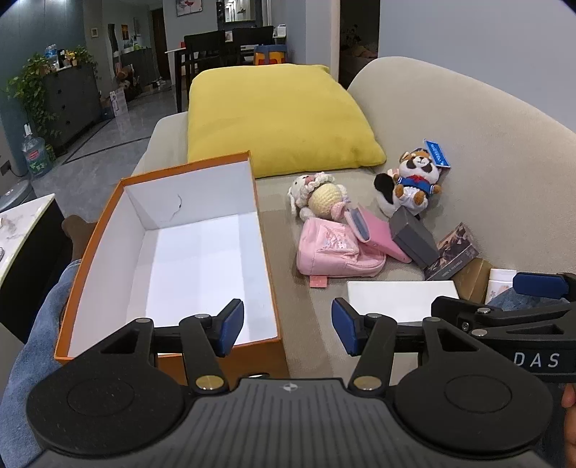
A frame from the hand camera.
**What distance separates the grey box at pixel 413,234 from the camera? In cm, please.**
30.8 centimetres

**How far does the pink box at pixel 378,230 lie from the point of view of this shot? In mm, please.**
320 millimetres

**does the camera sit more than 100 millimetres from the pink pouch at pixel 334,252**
Yes

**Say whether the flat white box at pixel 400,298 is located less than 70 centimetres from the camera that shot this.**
Yes

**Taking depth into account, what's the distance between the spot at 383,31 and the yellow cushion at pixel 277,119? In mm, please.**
703 millimetres

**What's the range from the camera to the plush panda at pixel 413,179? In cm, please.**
35.1 centimetres

